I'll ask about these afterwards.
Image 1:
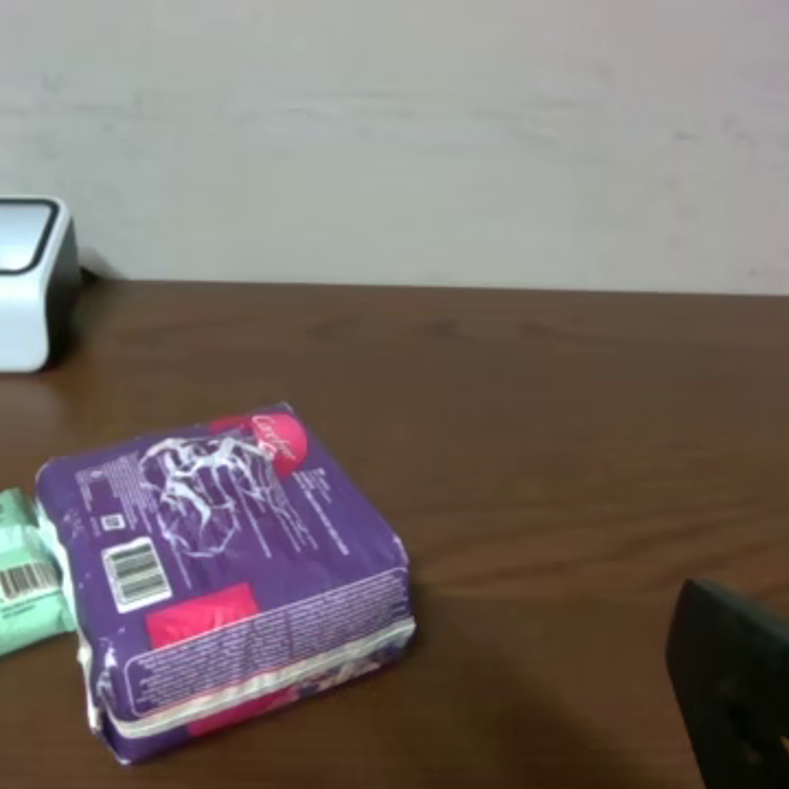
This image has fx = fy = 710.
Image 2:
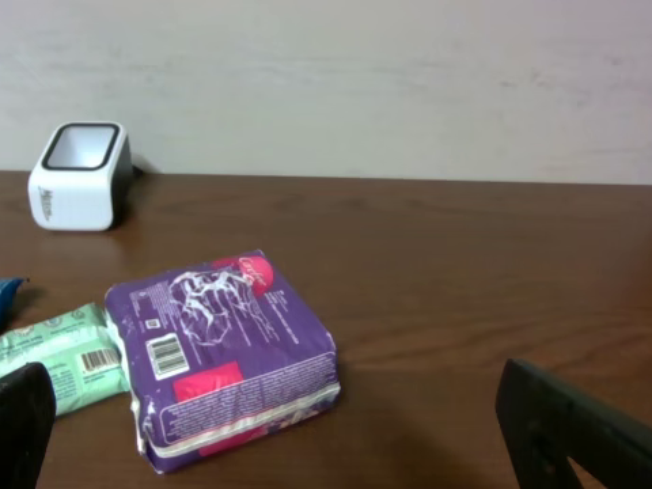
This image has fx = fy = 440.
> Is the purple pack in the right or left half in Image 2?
Left
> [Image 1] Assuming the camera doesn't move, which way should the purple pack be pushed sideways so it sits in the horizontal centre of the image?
Right
